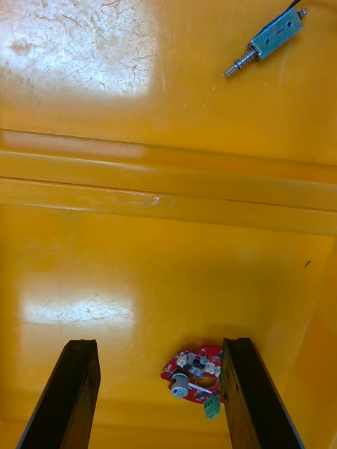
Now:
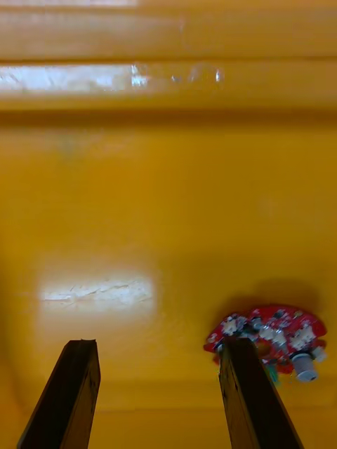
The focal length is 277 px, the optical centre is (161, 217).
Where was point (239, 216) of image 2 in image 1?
[196, 275]
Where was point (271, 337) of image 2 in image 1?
[214, 372]
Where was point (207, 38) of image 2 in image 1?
[167, 183]
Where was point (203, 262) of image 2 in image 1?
[165, 306]
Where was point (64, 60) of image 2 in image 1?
[77, 184]
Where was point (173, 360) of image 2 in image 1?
[134, 383]
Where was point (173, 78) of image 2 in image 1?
[143, 202]
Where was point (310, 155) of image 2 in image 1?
[251, 237]
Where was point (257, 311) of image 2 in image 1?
[204, 349]
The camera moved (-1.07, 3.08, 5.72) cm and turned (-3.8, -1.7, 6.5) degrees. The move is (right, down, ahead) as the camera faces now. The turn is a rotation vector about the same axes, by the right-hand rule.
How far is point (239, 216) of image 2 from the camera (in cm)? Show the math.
Same point in image 1: (196, 275)
Lens distortion: small
Without the rotation = (196, 275) rotated by (3.8, 1.7, -6.5) degrees = (209, 252)
Parallax in y = 252 - 216 = 36 px
Pixels from centre = 252 - 217 = 35 px
Depth = (focal length * move down - pixels from centre * move ahead) / parallax = (277 * 3.08 - 35 * 5.72) / 36 = (853.16 - 200.2) / 36 = 652.96 / 36 = 18.1 cm
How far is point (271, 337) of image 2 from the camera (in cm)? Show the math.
Same point in image 1: (214, 372)
Lens distortion: small
Without the rotation = (214, 372) rotated by (3.8, 1.7, -6.5) degrees = (236, 343)
Parallax in x = 236 - 271 = -35 px
Pixels from centre = 236 - 161 = 75 px
Depth = (focal length * move right - pixels from centre * move ahead) / parallax = (277 * (-1.07) - 75 * 5.72) / (-35) = (-296.39 - 429) / (-35) = -725.39 / (-35) = 20.7 cm
